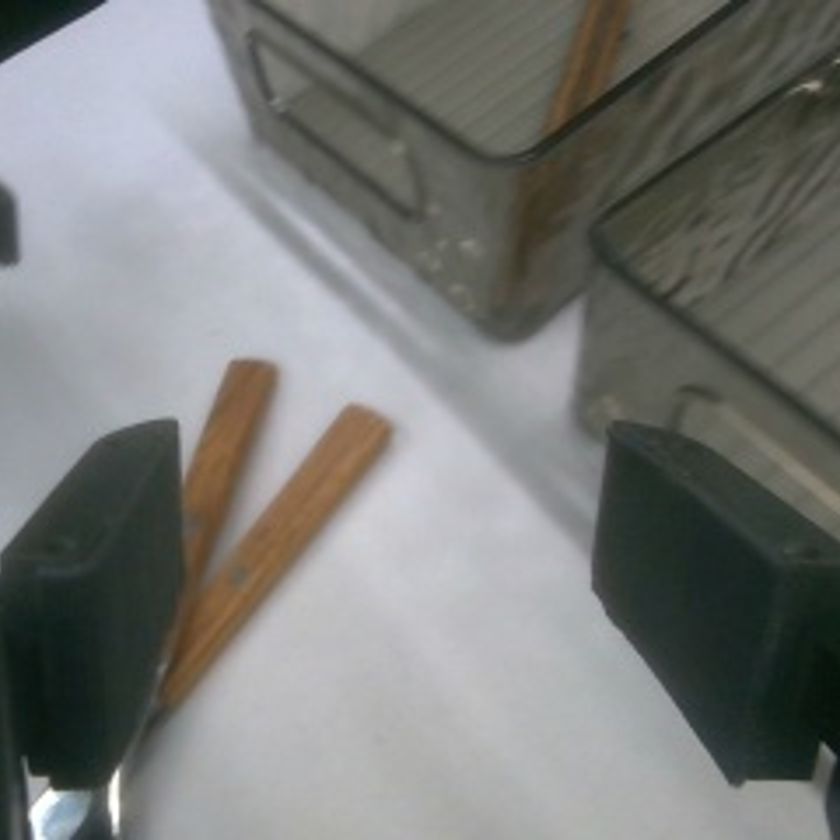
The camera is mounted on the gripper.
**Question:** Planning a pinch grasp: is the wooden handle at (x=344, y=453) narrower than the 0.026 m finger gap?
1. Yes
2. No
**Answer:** 1

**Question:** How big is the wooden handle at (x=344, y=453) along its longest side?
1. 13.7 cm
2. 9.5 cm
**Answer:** 2

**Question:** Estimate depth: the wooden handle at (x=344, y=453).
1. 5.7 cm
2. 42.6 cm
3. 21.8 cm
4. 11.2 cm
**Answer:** 3

